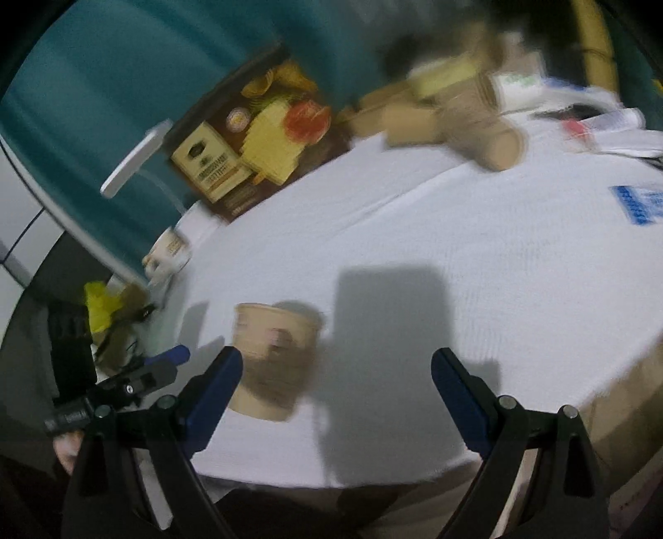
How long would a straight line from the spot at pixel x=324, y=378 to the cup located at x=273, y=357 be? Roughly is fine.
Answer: 5 centimeters.
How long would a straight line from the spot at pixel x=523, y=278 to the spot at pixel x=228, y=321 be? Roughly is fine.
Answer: 33 centimeters.
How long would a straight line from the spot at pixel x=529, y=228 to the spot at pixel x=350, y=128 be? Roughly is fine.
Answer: 38 centimeters.
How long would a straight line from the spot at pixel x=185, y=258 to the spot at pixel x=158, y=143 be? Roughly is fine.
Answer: 30 centimeters.
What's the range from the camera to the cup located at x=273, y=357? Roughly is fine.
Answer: 17 centimeters.
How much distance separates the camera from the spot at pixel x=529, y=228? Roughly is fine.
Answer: 17 centimeters.
